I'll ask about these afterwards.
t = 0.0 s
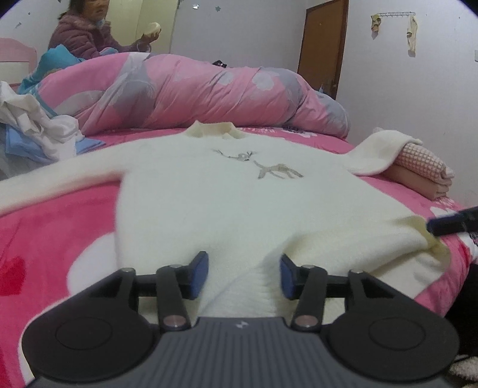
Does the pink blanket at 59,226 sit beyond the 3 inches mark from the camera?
yes
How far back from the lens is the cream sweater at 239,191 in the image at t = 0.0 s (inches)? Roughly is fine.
about 12 inches
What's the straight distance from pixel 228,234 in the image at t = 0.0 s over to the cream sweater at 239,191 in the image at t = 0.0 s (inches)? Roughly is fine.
about 4 inches
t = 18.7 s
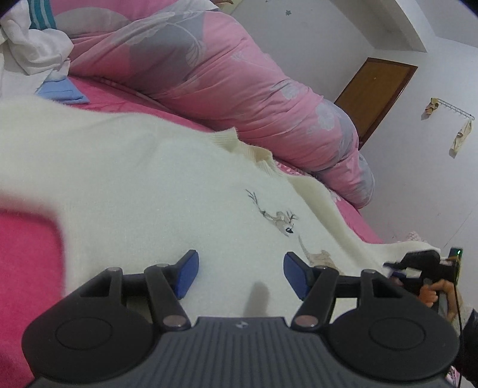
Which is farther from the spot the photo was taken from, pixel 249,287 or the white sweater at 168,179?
the white sweater at 168,179
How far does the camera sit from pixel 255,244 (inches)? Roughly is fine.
about 8 inches
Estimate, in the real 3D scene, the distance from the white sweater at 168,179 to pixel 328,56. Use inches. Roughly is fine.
about 107 inches
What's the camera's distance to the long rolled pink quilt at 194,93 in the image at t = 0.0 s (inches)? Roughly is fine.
about 24 inches
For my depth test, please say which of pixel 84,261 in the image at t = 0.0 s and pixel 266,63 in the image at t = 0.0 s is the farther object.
pixel 266,63 in the image at t = 0.0 s
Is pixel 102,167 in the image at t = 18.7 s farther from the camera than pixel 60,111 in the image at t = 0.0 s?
no
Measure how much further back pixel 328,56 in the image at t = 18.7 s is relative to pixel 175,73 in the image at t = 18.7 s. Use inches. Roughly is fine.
about 66 inches
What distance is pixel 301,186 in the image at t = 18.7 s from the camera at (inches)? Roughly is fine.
about 17 inches
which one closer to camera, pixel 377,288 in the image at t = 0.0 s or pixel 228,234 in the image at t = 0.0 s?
pixel 377,288 in the image at t = 0.0 s
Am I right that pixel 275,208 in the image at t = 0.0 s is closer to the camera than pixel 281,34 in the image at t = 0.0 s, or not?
yes
